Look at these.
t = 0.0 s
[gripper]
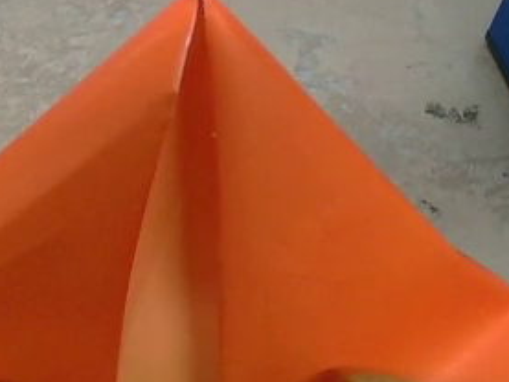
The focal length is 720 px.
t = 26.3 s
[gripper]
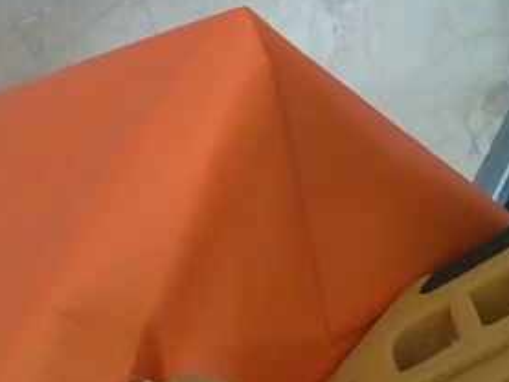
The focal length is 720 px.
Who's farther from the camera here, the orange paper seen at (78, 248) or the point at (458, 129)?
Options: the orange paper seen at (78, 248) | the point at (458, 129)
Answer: the point at (458, 129)
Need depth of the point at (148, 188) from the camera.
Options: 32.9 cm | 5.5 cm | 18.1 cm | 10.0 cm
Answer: 10.0 cm
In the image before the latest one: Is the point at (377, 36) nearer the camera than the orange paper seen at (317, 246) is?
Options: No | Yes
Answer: No
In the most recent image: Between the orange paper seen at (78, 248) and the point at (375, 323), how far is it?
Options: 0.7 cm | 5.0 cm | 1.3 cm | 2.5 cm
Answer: 5.0 cm
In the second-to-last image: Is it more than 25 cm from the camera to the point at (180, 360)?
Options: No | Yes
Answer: No
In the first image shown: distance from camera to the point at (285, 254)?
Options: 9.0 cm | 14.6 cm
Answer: 9.0 cm
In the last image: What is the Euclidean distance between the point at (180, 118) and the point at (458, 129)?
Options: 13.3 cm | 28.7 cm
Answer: 28.7 cm
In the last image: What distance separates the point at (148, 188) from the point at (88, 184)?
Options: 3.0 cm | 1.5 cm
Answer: 1.5 cm
